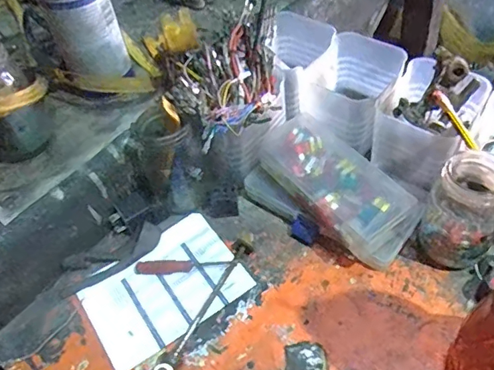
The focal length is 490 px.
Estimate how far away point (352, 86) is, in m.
0.505
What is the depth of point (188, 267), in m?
0.465
